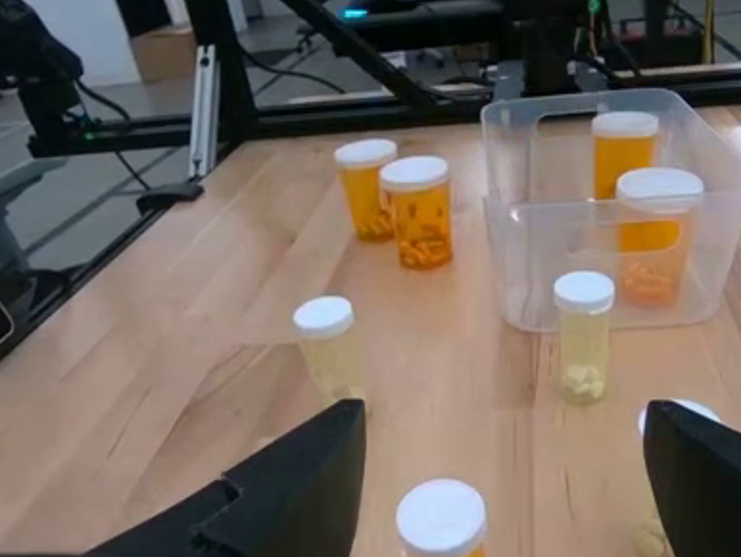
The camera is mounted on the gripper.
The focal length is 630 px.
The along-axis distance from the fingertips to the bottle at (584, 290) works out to 16.3 cm.
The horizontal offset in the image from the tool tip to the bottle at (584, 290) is 4.6 cm right.
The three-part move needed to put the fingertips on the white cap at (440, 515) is 1.5 cm left, 5.6 cm down and 4.5 cm forward.
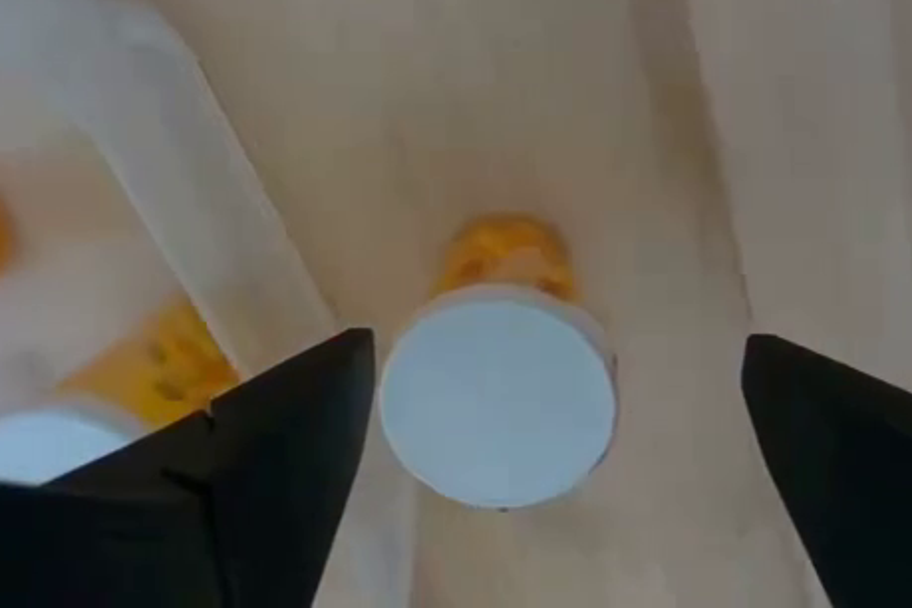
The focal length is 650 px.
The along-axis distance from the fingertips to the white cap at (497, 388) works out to 0.8 cm.
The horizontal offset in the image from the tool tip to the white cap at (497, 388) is 1.3 cm left.
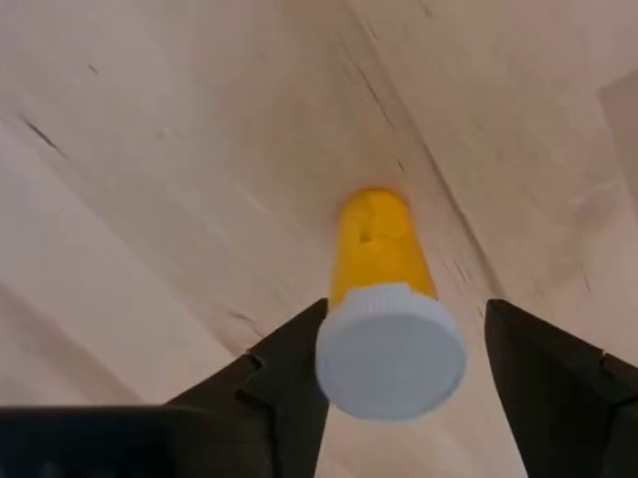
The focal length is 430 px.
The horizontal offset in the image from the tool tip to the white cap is 0.8 cm left.
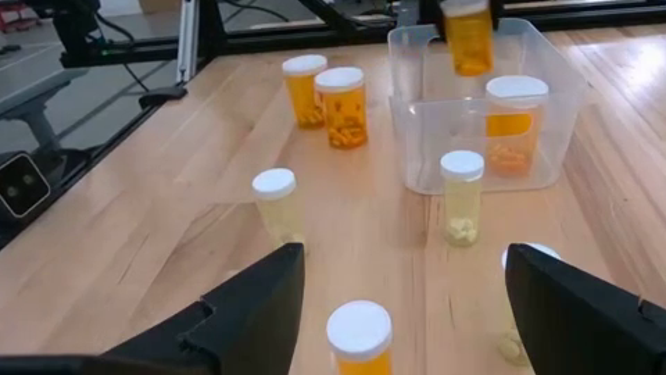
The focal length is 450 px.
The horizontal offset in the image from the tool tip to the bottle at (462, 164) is 4.6 cm right.
